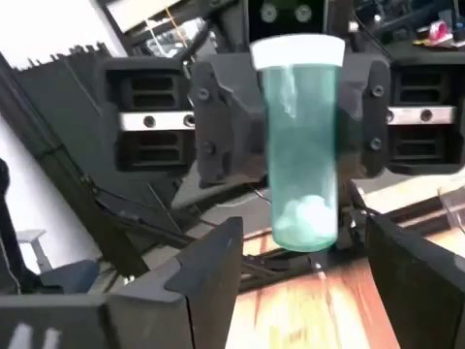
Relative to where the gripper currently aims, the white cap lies 4mm to the left and 58mm up.
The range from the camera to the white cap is 109mm.
